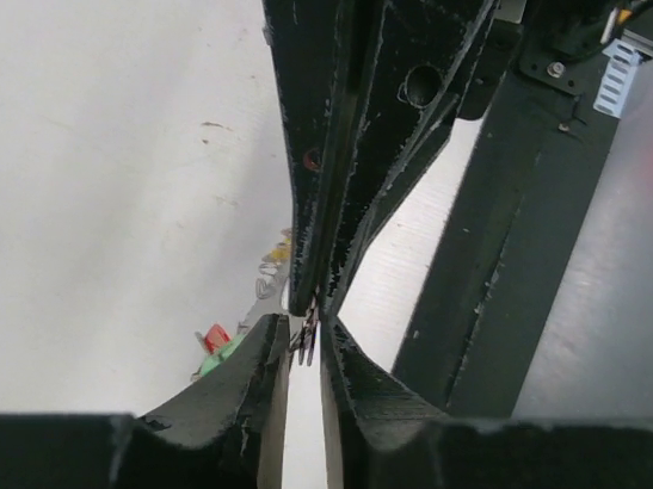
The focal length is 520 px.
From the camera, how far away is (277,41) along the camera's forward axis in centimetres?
11.7

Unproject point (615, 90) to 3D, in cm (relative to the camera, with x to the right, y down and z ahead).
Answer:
(28.0, -15.0, 51.4)

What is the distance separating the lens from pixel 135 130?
0.455m

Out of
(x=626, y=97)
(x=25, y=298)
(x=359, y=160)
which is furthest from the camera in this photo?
(x=626, y=97)

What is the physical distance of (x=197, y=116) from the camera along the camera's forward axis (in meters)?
0.463

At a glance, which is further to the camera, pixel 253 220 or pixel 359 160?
pixel 253 220

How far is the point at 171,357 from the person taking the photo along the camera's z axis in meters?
0.456

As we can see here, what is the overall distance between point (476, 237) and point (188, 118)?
0.944 ft

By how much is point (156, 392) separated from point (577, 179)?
1.450ft

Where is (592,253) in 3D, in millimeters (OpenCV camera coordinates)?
(259, 9, 512)

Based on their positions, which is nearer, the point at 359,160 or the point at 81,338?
the point at 359,160

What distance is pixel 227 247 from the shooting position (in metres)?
0.465

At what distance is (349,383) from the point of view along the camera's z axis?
9.3cm

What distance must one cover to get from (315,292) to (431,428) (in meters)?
0.118

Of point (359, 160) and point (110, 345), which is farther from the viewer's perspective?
point (110, 345)

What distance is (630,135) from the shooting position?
1.703 ft

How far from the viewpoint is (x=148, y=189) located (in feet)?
1.497

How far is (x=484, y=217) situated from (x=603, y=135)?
0.145m

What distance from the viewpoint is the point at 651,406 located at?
51.9 centimetres

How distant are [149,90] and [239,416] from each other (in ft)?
1.439

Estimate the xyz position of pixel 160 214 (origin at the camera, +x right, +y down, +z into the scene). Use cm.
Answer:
(-14.8, -2.7, 45.7)

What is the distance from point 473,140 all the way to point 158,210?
29.8cm

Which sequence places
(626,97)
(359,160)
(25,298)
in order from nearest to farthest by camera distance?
(359,160) → (25,298) → (626,97)
